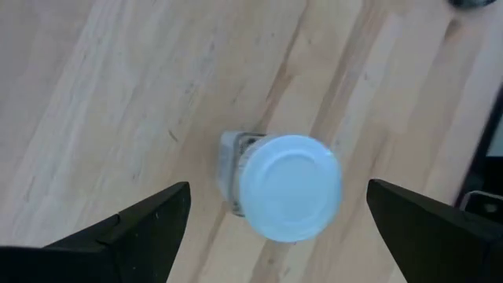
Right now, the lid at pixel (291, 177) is 1.0 cm from the gripper tips.
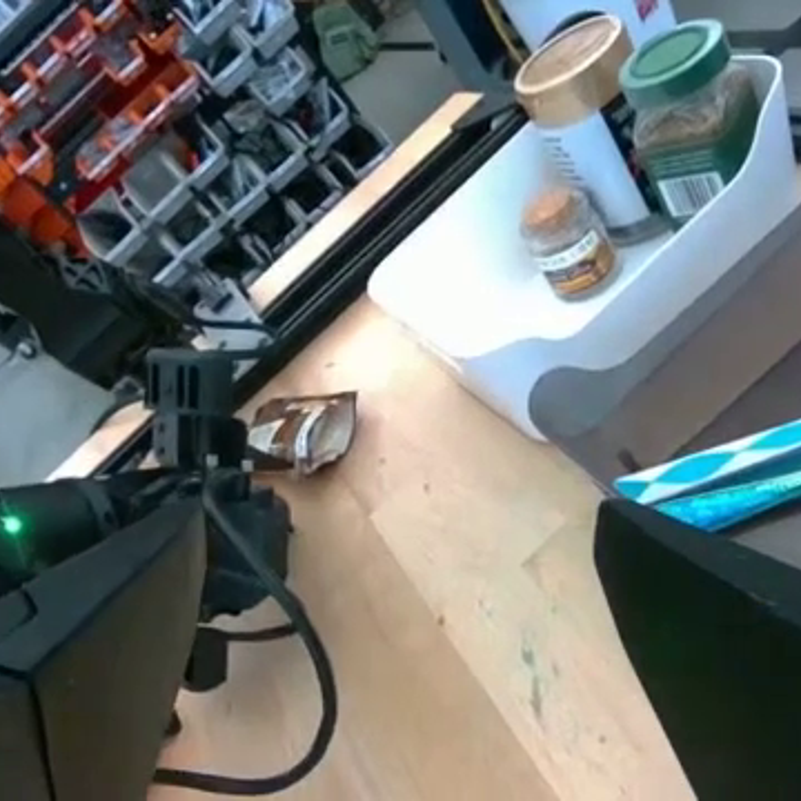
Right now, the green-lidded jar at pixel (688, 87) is 29.1 cm from the gripper tips.
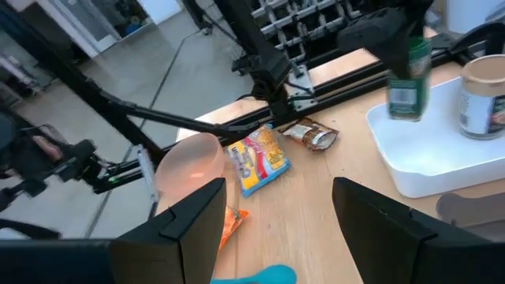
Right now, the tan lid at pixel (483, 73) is 37.5 cm from the gripper tips.
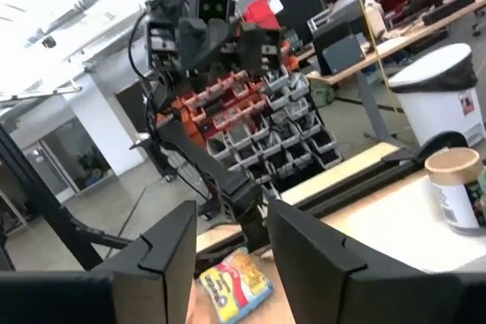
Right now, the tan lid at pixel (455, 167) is 42.4 cm from the gripper tips.
